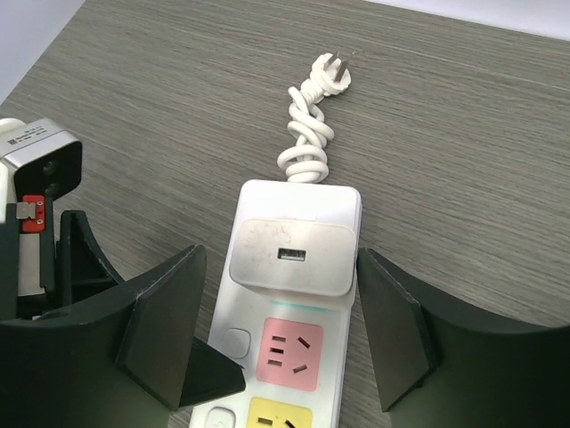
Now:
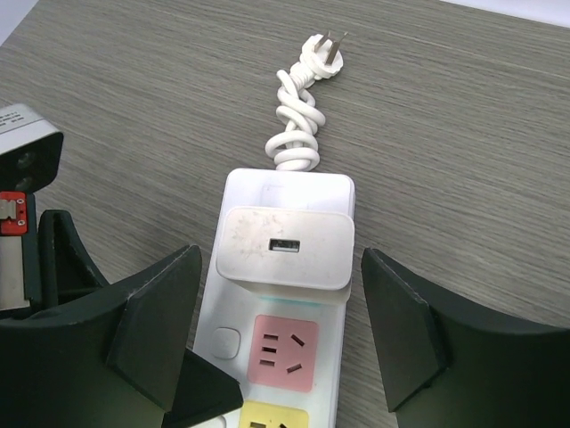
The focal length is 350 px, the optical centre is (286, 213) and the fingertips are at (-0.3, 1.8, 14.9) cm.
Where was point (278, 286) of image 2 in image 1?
[285, 292]
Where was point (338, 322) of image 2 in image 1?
[343, 326]
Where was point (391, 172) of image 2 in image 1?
[394, 180]
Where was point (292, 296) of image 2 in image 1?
[298, 301]
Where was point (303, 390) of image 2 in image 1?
[308, 389]
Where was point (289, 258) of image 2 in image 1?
[296, 266]
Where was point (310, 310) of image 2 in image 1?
[316, 314]
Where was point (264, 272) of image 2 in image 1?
[272, 278]
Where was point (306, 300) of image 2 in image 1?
[312, 305]
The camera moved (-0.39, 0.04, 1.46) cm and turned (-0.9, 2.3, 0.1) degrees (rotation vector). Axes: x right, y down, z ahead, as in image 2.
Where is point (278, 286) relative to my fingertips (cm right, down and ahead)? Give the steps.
In image 1: (285, 292)
Lens distortion: small
Corrected for the turn = (285, 292) rotated by (0.9, -2.3, -0.1) degrees = (271, 286)
Disparity in x = 271 - 278 = -7 px, too small to triangulate
Depth ~ 13.8 cm
Right of the camera = (x - centre x) * depth / focal length = (278 - 286) * 13.8 / 350 = -0.3 cm
Down from the camera = (y - centre y) * depth / focal length = (286 - 213) * 13.8 / 350 = 2.9 cm
From the fingertips = (right, down, depth) - fingertips = (-0.3, 2.9, 13.8) - (-0.3, 1.8, 14.9) = (0.0, 1.1, -1.1) cm
Between the fingers? yes
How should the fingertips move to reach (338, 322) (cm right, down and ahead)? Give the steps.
In image 1: (343, 326)
Lens distortion: small, but there's too little parallax to triangulate reliably
Depth ~ 17.9 cm
Right of the camera = (x - centre x) * depth / focal length = (338 - 286) * 17.9 / 350 = 2.7 cm
Down from the camera = (y - centre y) * depth / focal length = (322 - 213) * 17.9 / 350 = 5.6 cm
From the fingertips = (right, down, depth) - fingertips = (2.7, 5.6, 17.9) - (-0.3, 1.8, 14.9) = (3.0, 3.8, 3.0) cm
Between the fingers? no
